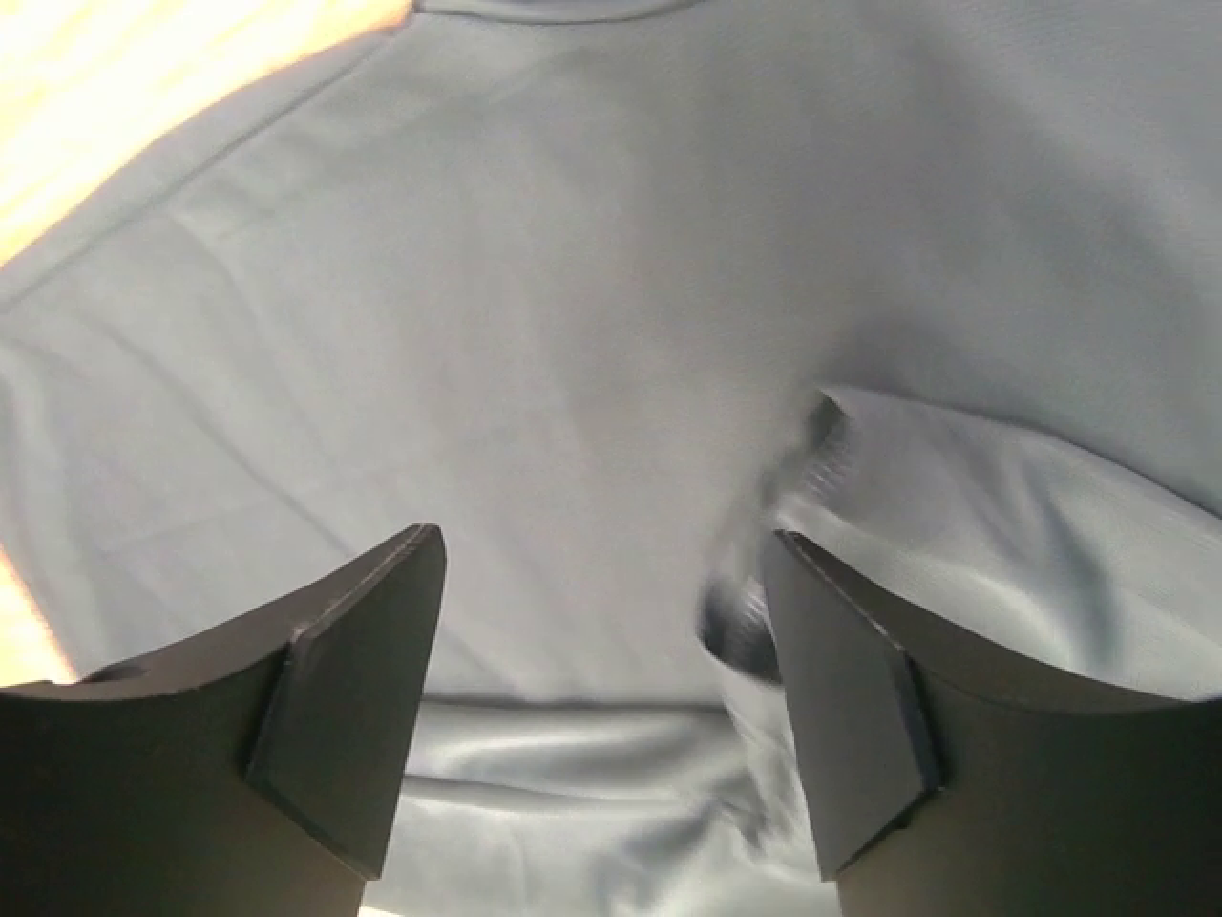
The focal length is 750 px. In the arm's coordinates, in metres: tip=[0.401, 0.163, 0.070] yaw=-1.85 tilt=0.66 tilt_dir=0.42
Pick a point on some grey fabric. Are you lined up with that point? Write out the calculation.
Grey fabric: pixel (516, 276)
Where the gripper would land, going straight down: (694, 458)
Error right in the picture ~ -0.051 m
Error up in the picture ~ 0.043 m
Picture right, in the arm's axes = (cos(yaw), sin(yaw)) = (cos(-1.85), sin(-1.85)) = (-0.276, -0.961)
Picture up, in the arm's axes = (-sin(yaw), cos(yaw)) = (0.961, -0.276)
Move = error right * picture right + error up * picture up = -0.051 * (-0.276, -0.961) + 0.043 * (0.961, -0.276) = (0.055, 0.037) m
Target = tip + move = (0.401, 0.163) + (0.055, 0.037) = (0.456, 0.200) m
Distance to move = sqrt(0.055**2 + 0.037**2) = 0.066 m
Lined up (within 0.02 m)? 0.066 >= 0.02, so no
